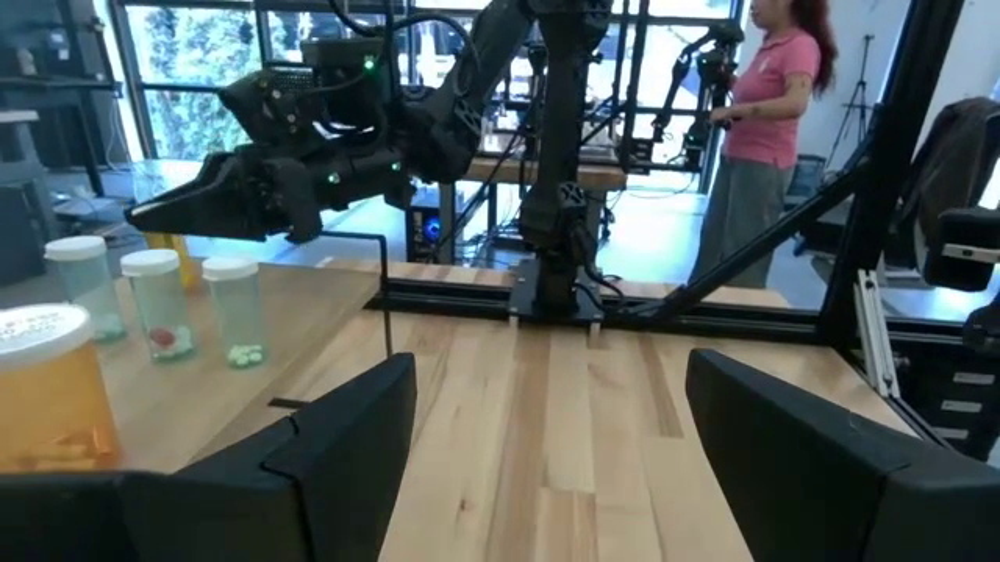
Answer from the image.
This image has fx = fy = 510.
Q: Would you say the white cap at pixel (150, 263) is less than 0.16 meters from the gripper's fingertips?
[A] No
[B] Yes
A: [A]
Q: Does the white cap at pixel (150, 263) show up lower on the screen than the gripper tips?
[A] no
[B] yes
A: [A]
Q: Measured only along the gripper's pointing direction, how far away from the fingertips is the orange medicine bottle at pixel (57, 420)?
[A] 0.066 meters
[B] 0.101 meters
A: [A]
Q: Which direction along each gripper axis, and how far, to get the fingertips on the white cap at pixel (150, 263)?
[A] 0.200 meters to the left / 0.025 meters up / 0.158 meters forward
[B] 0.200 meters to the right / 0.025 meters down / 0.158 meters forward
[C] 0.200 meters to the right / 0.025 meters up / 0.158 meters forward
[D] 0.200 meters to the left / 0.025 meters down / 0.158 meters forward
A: [D]
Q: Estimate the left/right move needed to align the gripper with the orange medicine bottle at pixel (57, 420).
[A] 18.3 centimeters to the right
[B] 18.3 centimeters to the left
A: [B]
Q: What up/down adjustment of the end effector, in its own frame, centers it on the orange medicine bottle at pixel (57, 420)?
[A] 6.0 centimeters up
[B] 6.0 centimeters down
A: [B]
